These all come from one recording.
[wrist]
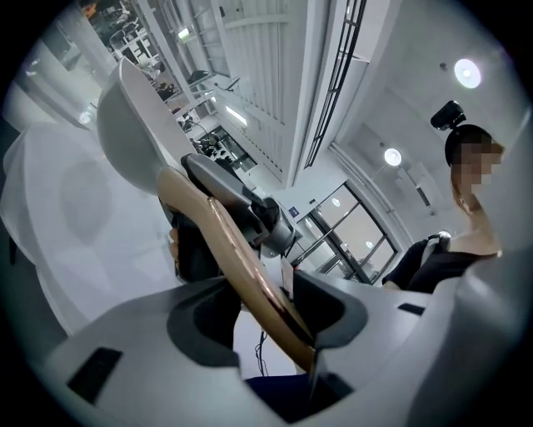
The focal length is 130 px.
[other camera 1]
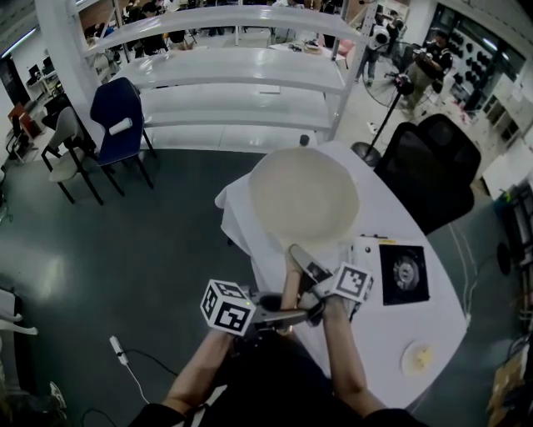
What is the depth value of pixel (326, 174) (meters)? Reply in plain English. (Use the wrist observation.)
The camera is separated from pixel (326, 174) by 4.22m.

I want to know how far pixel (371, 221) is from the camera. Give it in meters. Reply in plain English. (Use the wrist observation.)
The camera is separated from pixel (371, 221) by 3.99m.

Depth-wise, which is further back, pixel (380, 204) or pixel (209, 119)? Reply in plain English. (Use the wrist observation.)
Of pixel (380, 204) and pixel (209, 119), the one sitting further away is pixel (209, 119).

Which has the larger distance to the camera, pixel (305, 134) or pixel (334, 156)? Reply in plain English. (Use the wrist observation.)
Between pixel (305, 134) and pixel (334, 156), the object deeper in the scene is pixel (334, 156).

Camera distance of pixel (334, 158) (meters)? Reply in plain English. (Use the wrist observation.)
The distance from the camera to pixel (334, 158) comes out to 4.35m.

